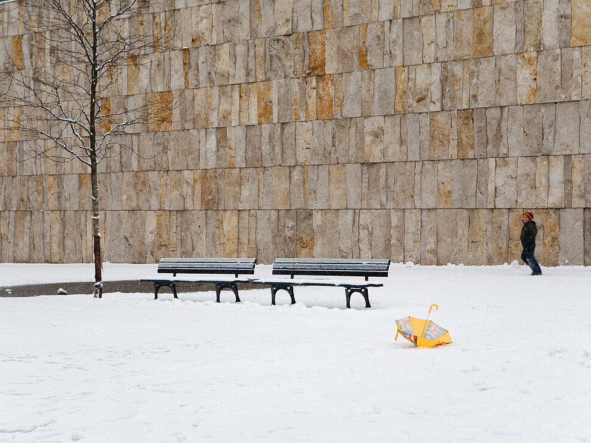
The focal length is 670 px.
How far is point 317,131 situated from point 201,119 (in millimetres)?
4344

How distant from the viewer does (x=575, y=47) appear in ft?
59.3

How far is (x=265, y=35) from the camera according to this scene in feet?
72.2

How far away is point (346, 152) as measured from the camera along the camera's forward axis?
68.6ft

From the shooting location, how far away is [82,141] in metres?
15.1

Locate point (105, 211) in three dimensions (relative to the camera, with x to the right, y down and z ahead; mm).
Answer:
(-6951, -354, 24568)

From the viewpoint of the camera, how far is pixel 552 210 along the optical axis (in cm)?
1845

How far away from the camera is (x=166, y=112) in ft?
76.7

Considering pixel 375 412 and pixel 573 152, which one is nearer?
pixel 375 412

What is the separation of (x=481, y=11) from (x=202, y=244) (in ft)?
37.5

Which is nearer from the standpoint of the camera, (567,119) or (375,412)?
(375,412)

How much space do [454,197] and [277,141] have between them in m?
5.96

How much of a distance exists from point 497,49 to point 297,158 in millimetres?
6787

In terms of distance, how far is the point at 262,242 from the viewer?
22113 mm

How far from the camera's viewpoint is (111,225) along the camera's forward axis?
24461mm

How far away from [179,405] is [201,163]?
17.7 meters

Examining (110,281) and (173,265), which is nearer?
(173,265)

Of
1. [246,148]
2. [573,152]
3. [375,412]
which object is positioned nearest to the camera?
[375,412]

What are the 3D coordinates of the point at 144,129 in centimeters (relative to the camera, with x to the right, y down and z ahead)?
(-536, -326, 2381)

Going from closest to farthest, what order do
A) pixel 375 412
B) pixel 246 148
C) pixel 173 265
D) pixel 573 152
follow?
pixel 375 412 → pixel 173 265 → pixel 573 152 → pixel 246 148

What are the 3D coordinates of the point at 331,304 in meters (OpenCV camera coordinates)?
(0.66, 1.56, 12.56)

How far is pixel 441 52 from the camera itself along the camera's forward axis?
1962cm

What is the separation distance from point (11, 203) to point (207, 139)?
9187mm
